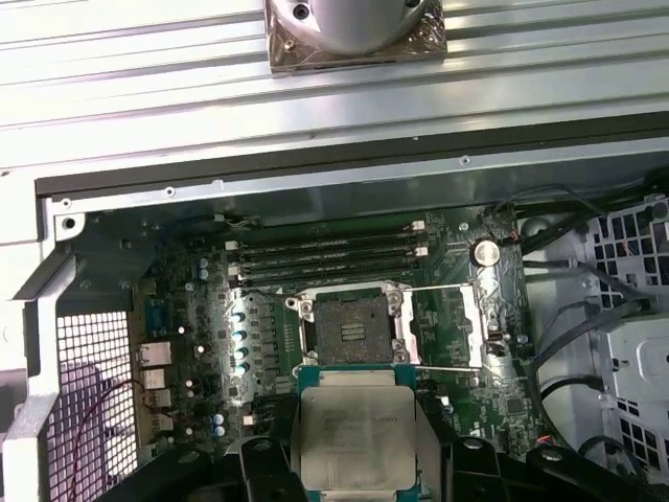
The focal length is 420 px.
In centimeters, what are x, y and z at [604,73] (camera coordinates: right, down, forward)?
(24.4, -16.3, 36.7)

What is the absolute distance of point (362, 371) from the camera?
0.160 m

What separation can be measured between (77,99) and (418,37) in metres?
0.315

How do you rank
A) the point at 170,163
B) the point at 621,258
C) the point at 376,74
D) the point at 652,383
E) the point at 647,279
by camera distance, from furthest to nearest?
the point at 376,74 > the point at 621,258 > the point at 647,279 > the point at 652,383 > the point at 170,163

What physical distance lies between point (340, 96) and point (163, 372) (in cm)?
27.5

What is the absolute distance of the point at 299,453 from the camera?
151mm

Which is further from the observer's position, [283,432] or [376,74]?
[376,74]

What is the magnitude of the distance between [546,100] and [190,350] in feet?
1.232

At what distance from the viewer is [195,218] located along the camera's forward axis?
0.943ft

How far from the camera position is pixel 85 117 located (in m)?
0.377

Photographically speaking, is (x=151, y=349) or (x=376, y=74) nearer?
(x=151, y=349)

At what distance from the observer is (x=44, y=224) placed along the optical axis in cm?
19.6

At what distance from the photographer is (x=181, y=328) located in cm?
32.4

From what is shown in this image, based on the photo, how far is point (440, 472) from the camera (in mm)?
115

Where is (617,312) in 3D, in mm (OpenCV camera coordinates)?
(181, 36, 261)

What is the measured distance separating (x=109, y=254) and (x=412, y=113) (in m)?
0.273

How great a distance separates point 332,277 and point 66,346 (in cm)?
18.6

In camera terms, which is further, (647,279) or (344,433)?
(647,279)

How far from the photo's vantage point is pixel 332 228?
33.9 centimetres

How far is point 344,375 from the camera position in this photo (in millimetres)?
157

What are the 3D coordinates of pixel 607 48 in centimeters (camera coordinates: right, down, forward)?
(24.8, -18.6, 36.8)

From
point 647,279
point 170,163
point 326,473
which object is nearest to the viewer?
point 326,473

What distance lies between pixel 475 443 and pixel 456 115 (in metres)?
0.320
